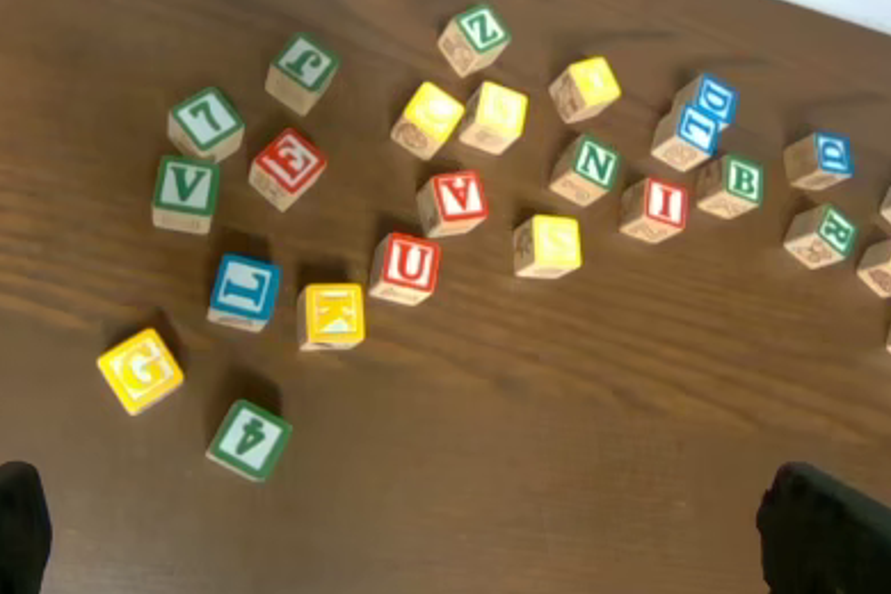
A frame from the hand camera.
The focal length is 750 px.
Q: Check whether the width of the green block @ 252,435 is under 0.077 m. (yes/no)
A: Yes.
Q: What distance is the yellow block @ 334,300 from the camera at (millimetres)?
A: The depth is 390 mm.
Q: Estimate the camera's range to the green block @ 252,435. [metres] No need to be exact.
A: The depth is 0.36 m.
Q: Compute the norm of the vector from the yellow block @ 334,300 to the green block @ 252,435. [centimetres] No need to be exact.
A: My estimate is 8 cm.
